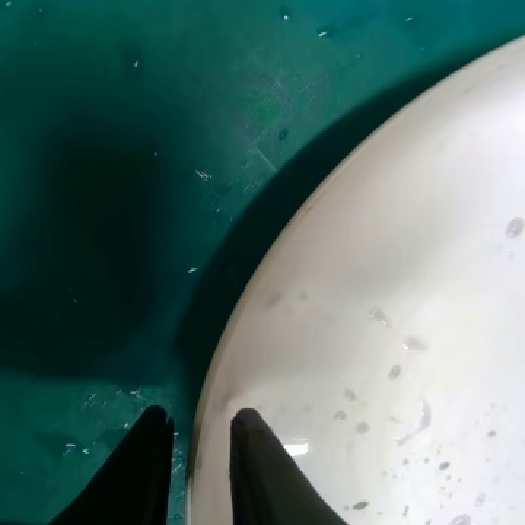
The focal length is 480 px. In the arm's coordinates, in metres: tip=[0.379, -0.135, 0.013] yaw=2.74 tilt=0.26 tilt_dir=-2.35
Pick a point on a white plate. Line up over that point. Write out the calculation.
White plate: at (480, 228)
Where the gripper would land: (191, 398)
Offset right in the picture ≈ 0.065 m
Offset up in the picture ≈ 0.039 m
Picture right, in the arm's axes = (cos(yaw), sin(yaw)) = (cos(2.74), sin(2.74)) = (-0.920, 0.391)
Picture up, in the arm's axes = (-sin(yaw), cos(yaw)) = (-0.391, -0.920)
Move = offset right × picture right + offset up × picture up = 0.065 × (-0.920, 0.391) + 0.039 × (-0.391, -0.920) = (-0.075, -0.010) m
Goal = tip + move = (0.379, -0.135) + (-0.075, -0.010) = (0.304, -0.145) m
Distance to move = √((-0.075)² + (-0.010)²) = 0.076 m
Lined up to begin with (within 0.02 m)? 0.076 ≥ 0.02, so no
